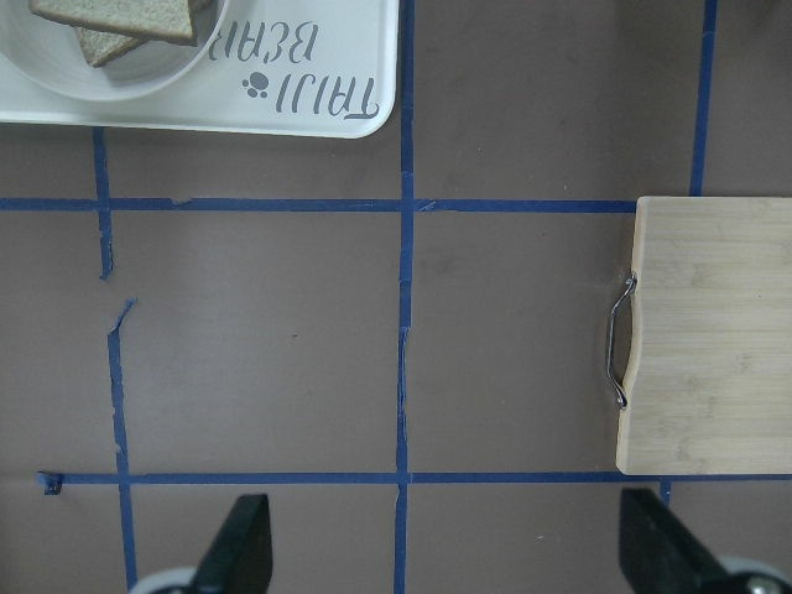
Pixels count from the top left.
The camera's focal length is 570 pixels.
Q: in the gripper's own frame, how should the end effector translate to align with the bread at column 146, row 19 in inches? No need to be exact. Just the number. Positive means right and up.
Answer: (-7, 9)
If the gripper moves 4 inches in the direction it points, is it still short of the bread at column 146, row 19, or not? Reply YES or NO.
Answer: YES
